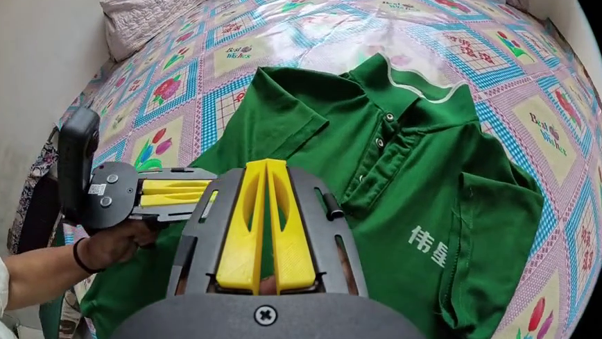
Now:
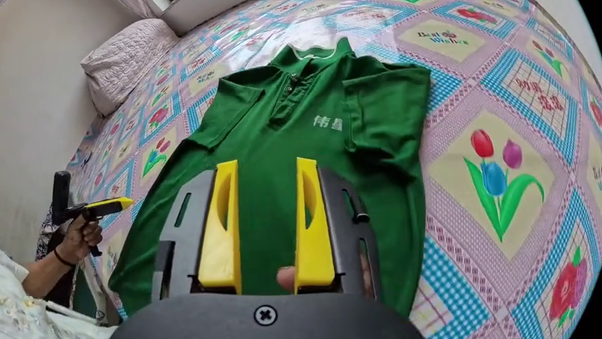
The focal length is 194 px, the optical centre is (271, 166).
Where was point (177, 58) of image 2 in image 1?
[207, 14]
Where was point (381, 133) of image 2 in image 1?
[479, 290]
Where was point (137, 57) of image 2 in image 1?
[164, 3]
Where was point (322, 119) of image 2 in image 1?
[423, 235]
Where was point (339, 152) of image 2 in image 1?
[427, 304]
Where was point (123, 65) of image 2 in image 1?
[146, 10]
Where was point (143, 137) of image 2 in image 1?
[142, 114]
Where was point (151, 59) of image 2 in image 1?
[180, 8]
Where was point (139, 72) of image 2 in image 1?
[163, 21]
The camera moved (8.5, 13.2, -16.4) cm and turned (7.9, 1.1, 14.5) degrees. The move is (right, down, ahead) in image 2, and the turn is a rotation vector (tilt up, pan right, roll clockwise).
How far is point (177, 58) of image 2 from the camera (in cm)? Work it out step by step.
In image 1: (207, 14)
Lens distortion: too large to triangulate
Depth by eye ≈ 118.3 cm
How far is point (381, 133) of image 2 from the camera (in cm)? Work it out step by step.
In image 1: (479, 290)
Lens distortion: too large to triangulate
Depth by eye ≈ 25.6 cm
